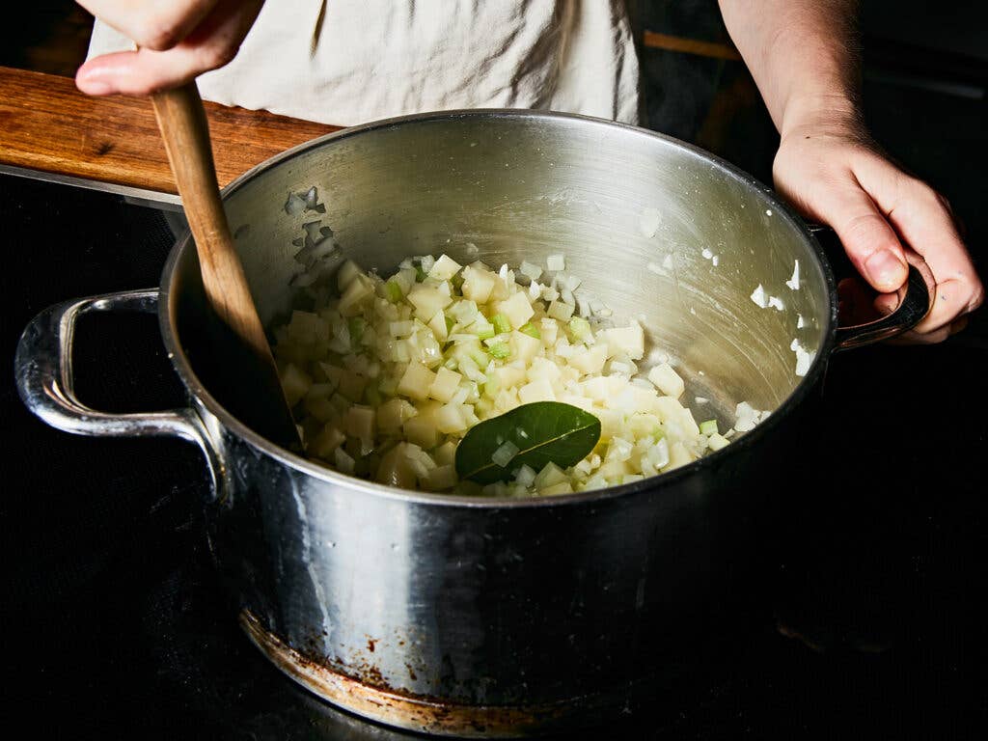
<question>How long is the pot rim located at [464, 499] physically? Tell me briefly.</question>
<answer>close to 0.223m</answer>
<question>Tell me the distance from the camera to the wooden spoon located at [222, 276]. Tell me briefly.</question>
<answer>Approximately 0.526m.</answer>
